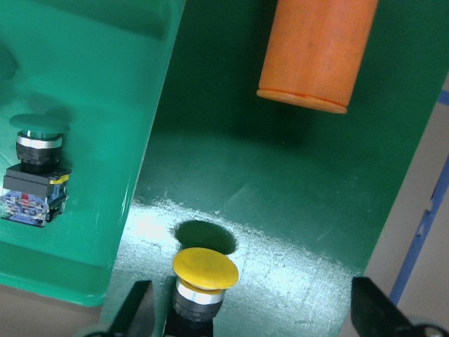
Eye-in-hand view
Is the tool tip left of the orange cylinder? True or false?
True
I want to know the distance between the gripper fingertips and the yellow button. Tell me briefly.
Right now, the yellow button is 3.1 cm from the gripper tips.
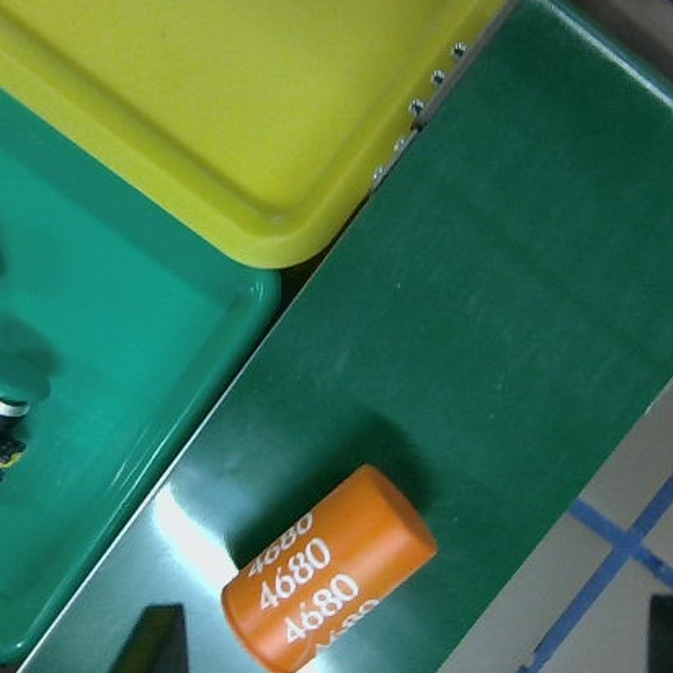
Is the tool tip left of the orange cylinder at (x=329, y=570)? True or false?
False
